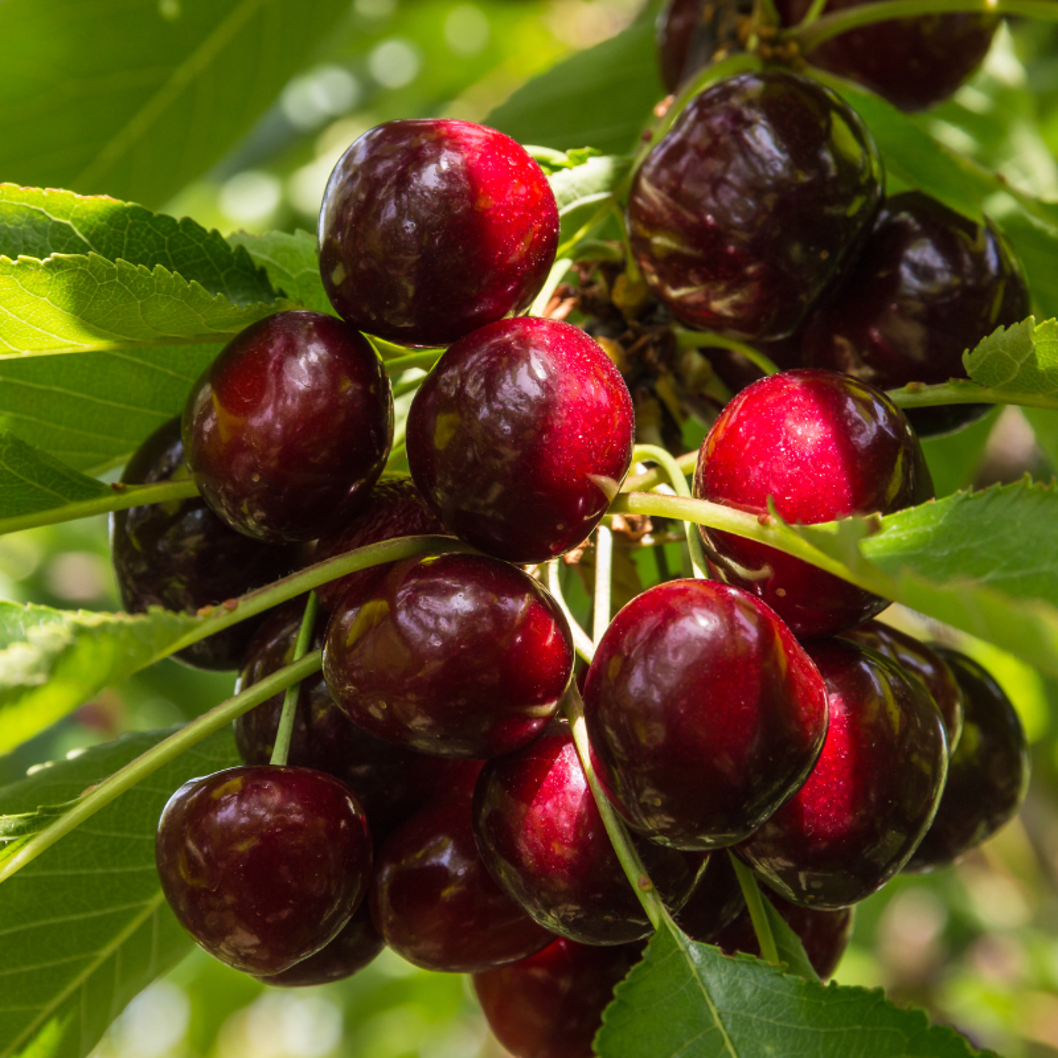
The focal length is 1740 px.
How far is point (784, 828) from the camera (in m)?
0.17
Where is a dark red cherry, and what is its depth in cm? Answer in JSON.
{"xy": [701, 713], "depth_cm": 15.2}
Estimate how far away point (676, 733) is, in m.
0.15
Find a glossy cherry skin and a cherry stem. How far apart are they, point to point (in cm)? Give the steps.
Glossy cherry skin: at (856, 784), depth: about 16.5 cm
Cherry stem: at (610, 815), depth: about 16.3 cm
Difference across the image: about 2.3 cm
Depth difference = 16.5 - 16.3 = 0.2 cm
Total distance = sqrt(difference across the image^2 + depth difference^2) = sqrt(2.3^2 + 0.2^2) = 2.3 cm
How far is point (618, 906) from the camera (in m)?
0.17
